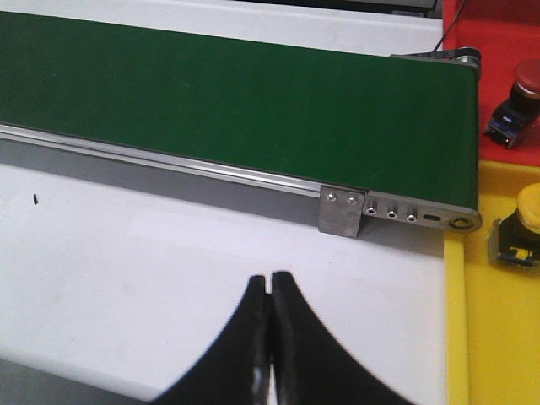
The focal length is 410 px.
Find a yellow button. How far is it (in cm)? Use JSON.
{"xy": [529, 196], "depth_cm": 28.2}
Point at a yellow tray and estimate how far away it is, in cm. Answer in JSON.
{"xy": [492, 299], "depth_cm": 31.9}
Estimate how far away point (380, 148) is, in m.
0.32
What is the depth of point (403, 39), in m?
0.50
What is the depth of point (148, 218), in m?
0.39
